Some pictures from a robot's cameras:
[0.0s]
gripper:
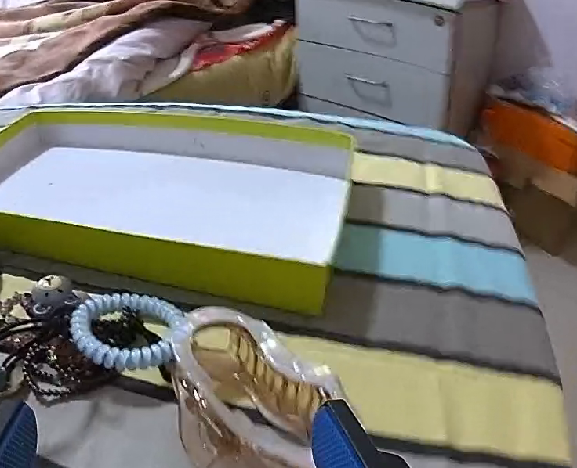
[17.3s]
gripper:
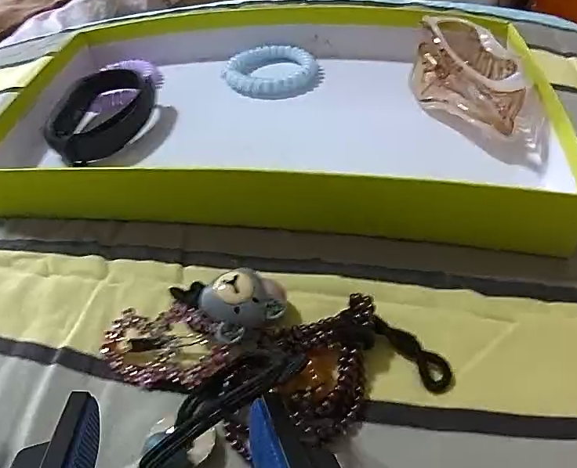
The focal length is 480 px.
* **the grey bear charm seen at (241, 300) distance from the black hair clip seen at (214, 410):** 0.034 metres
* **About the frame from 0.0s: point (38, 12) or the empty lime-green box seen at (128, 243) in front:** The empty lime-green box seen at (128, 243)
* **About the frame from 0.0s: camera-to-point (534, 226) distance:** 1.167 metres
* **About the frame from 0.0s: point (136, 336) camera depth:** 0.216 metres
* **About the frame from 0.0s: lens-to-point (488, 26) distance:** 1.099 metres
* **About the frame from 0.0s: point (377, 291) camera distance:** 0.259 metres
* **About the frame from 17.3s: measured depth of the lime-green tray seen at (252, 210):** 0.185 metres
